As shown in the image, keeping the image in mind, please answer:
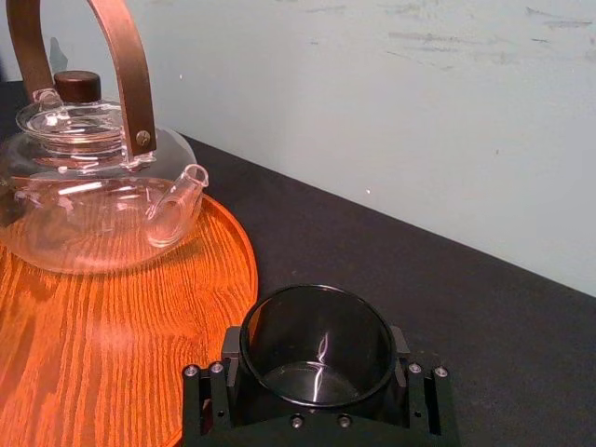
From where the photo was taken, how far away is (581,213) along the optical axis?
0.288 meters

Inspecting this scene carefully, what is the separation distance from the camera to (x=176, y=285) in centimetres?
26.3

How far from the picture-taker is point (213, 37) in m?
0.431

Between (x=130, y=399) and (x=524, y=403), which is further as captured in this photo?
(x=524, y=403)

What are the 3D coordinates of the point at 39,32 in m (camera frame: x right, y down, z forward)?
(-0.189, -0.144, 0.265)

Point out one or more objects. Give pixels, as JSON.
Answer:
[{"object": "dark glass", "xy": [317, 340]}]

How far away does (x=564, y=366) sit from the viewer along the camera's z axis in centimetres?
23.5

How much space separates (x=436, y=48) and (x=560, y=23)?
8.3cm

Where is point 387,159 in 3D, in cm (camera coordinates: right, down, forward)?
(8.7, -6.9, 36.3)

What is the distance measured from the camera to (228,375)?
15.2 centimetres

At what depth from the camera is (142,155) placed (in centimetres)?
23.5

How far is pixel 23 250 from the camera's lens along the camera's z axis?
0.244 m

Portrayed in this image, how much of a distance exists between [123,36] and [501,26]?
260 mm

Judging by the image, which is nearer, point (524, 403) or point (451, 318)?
point (524, 403)

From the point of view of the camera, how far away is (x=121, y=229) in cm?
24.2

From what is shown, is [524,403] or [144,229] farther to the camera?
[144,229]

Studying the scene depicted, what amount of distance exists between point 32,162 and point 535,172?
0.369 meters

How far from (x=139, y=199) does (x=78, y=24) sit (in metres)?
0.531
